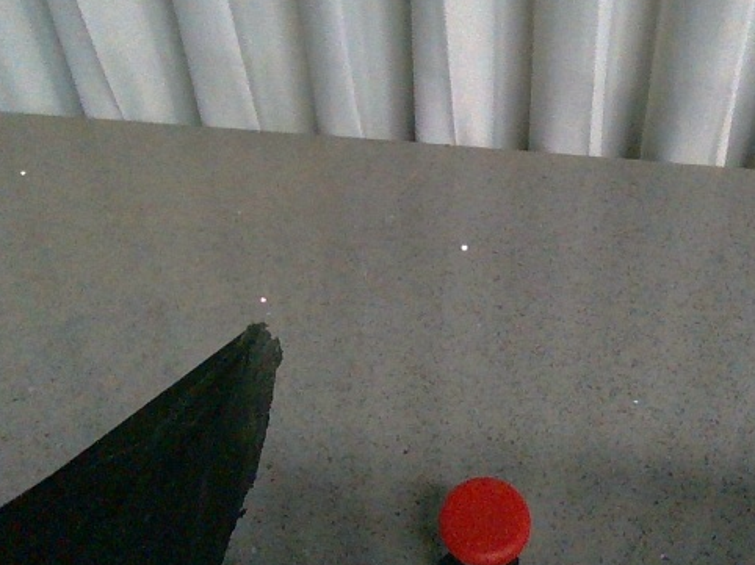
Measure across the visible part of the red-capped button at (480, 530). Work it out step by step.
Physical size ≈ 3.7 cm
Endpoints: (439, 530), (530, 530)
Apparent size = 530 - 439 = 91 px
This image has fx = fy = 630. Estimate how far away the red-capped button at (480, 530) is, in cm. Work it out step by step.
Depth = focal length · physical size / apparent size = 630 · 3.7 / 91 = 25.6 cm
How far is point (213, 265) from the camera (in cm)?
53.3
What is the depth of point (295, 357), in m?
0.441
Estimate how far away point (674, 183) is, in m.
0.664
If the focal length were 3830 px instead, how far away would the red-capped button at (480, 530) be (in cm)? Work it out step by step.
Depth = focal length · physical size / apparent size = 3830 · 3.7 / 91 = 155.7 cm
